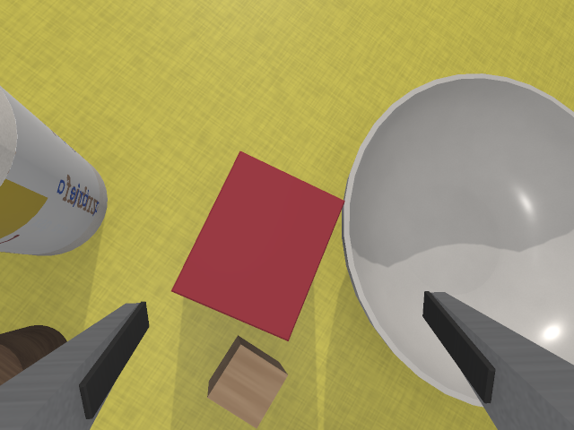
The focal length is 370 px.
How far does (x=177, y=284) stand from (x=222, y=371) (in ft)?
0.205

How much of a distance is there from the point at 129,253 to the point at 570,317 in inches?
10.78

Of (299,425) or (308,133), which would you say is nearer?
(299,425)

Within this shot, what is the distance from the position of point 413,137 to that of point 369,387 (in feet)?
0.530

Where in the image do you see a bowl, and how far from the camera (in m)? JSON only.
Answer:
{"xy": [465, 218], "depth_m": 0.254}

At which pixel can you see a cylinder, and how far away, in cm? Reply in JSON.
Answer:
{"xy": [26, 348], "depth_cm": 16.3}

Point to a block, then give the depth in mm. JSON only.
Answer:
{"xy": [260, 246], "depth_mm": 164}

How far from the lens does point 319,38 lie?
10.27 inches

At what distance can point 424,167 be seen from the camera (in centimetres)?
25.3

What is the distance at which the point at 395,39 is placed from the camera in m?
0.272

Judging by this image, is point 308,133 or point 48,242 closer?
point 48,242

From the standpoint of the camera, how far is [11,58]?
0.722 ft

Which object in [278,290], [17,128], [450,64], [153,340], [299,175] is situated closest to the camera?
[17,128]

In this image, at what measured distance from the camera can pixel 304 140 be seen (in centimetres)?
24.6

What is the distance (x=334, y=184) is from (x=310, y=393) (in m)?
0.132

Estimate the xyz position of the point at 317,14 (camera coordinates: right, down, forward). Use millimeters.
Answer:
(22, -144, 264)

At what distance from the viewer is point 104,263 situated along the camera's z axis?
21.1cm

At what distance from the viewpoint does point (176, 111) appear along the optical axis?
233mm

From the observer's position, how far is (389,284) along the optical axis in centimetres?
23.1

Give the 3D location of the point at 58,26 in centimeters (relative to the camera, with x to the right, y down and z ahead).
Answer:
(-14.2, -11.8, 22.8)
